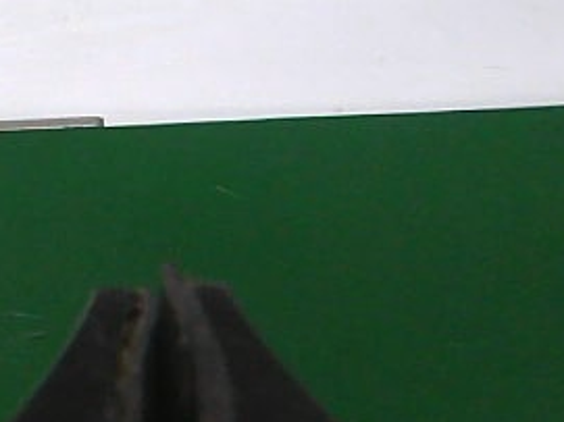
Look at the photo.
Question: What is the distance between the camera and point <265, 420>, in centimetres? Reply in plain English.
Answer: Roughly 8.7 cm.

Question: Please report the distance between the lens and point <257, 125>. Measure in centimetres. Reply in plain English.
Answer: Point <257, 125> sits about 38.2 cm away.

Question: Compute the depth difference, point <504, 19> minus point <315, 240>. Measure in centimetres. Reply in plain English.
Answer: 18.0 cm behind.

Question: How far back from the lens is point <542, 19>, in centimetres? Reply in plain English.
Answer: Depth: 53.2 cm.

